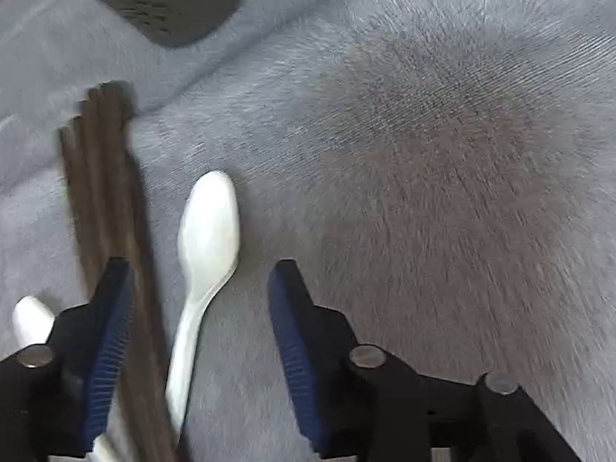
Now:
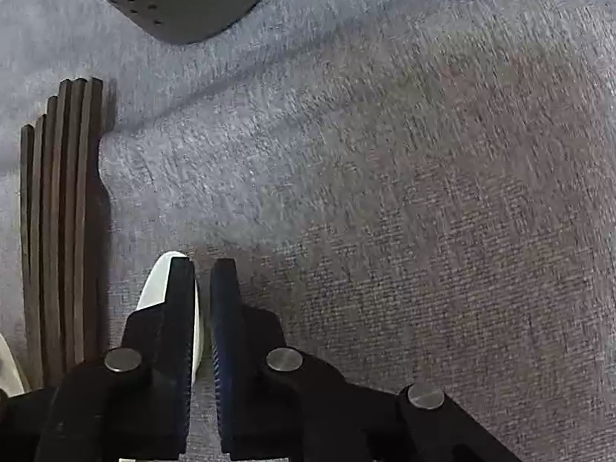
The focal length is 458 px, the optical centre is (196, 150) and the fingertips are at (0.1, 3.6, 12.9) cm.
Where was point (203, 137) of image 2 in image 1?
[208, 102]
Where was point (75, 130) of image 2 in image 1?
[108, 119]
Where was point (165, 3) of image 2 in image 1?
[170, 14]
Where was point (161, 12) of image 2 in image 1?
[167, 22]
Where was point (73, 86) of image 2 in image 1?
[101, 89]
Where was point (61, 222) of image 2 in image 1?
[105, 188]
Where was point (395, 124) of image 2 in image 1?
[342, 70]
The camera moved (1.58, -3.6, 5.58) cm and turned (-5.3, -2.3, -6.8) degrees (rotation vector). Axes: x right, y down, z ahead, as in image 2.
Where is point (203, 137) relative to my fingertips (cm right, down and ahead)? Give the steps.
Match in image 1: (208, 102)
Lens distortion: small
With the camera's turn undone = (208, 102) rotated by (5.3, 2.3, 6.8) degrees = (235, 61)
Shift in y = 61 - 137 = -76 px
Pixels from centre = 61 - 150 = -89 px
Depth = (focal length * move down - pixels from centre * move ahead) / shift = (458 * (-3.6) - (-89) * 5.58) / (-76) = (-1648.8 - (-496.62)) / (-76) = -1152.18 / (-76) = 15.2 cm
Right of the camera = (x - centre x) * depth / focal length = (203 - 196) * 15.2 / 458 = 0.2 cm
Down from the camera = (y - centre y) * depth / focal length = (137 - 150) * 15.2 / 458 = -0.4 cm
Offset = (right, down, depth) - fingertips = (0.2, -0.4, 15.2) - (0.1, 3.6, 12.9) = (0.1, -4.0, 2.3) cm
Is that point where the fingertips would close? no
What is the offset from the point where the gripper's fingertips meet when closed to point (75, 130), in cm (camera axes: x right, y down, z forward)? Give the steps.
Match in image 1: (108, 119)
Lens distortion: small
With the camera's turn undone = (108, 119) rotated by (5.3, 2.3, 6.8) degrees = (133, 67)
Shift in y = 67 - 130 = -63 px
Pixels from centre = 67 - 150 = -83 px
Depth = (focal length * move down - pixels from centre * move ahead) / shift = (458 * (-3.6) - (-83) * 5.58) / (-63) = (-1648.8 - (-463.14)) / (-63) = -1185.66 / (-63) = 18.8 cm
Right of the camera = (x - centre x) * depth / focal length = (75 - 196) * 18.8 / 458 = -5.0 cm
Down from the camera = (y - centre y) * depth / focal length = (130 - 150) * 18.8 / 458 = -0.8 cm
Offset = (right, down, depth) - fingertips = (-5.0, -0.8, 18.8) - (0.1, 3.6, 12.9) = (-5.1, -4.4, 5.9) cm
Is that point where the fingertips would close? no
